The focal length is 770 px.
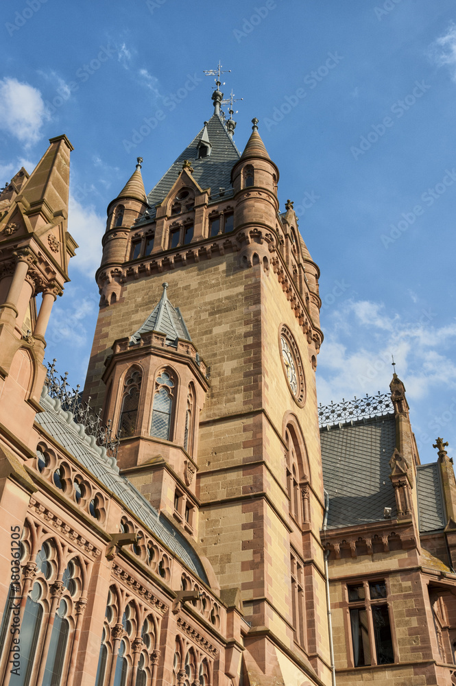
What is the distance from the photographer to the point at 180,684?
49.7 ft

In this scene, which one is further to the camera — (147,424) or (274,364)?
(274,364)

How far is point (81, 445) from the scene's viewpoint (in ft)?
57.1

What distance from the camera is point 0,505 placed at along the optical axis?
1040cm

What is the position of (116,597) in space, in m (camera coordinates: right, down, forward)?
(-1.96, 4.49, 13.61)

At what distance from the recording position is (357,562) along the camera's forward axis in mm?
27062

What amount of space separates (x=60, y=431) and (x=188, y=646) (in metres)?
5.12

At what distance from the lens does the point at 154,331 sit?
987 inches

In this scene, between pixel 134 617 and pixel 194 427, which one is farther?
pixel 194 427

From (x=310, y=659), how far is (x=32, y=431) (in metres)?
15.4

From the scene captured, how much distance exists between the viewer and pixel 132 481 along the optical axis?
70.0 ft

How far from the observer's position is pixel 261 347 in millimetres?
26031

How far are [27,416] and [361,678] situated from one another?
57.3 ft

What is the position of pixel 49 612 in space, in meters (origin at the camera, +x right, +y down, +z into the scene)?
(-2.70, 4.07, 11.67)

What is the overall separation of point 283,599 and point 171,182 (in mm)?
21552

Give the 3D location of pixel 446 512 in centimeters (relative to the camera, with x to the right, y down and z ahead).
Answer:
(845, 656, 2984)

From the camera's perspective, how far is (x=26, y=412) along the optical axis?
11859mm

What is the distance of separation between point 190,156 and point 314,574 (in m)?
22.2

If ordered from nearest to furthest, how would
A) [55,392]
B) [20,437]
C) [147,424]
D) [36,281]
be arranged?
[20,437] < [36,281] < [55,392] < [147,424]

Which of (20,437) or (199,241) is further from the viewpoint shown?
(199,241)

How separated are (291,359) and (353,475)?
571 centimetres

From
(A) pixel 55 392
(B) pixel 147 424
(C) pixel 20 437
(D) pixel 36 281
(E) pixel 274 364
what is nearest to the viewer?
(C) pixel 20 437

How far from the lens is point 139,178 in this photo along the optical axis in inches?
1467
